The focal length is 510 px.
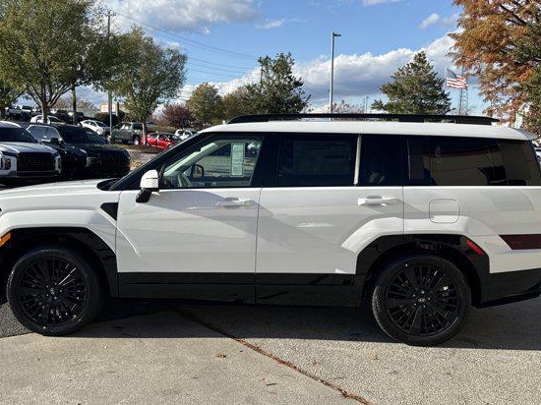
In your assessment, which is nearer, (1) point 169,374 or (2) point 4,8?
(1) point 169,374

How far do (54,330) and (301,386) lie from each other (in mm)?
2087

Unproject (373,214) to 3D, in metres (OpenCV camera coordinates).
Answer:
(0.80, 0.10, 3.98)

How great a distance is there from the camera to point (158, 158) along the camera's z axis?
412cm

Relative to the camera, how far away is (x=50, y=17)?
76.2 feet

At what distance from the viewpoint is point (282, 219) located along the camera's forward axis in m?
3.96

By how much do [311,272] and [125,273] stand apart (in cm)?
149

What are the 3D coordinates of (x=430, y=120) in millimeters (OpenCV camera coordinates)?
(1423, -733, 4571)

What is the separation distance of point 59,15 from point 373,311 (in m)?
24.0

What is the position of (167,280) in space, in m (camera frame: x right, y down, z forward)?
(-0.82, 0.63, 4.04)

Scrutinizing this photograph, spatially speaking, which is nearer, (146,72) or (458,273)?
(458,273)

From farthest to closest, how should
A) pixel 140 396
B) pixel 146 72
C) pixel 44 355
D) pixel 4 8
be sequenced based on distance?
pixel 146 72, pixel 4 8, pixel 44 355, pixel 140 396

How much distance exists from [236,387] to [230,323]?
3.90ft

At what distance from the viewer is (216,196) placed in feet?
13.1

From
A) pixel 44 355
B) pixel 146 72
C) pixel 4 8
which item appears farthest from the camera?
pixel 146 72

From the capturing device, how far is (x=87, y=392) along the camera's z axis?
3224mm

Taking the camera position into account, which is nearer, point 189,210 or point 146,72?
point 189,210

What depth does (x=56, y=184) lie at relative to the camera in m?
4.65

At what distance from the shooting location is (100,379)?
3.40 metres

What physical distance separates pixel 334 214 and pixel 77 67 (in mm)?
24724

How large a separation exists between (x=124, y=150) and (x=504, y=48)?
39.9ft

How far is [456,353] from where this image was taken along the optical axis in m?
4.02

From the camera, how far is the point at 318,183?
403 centimetres
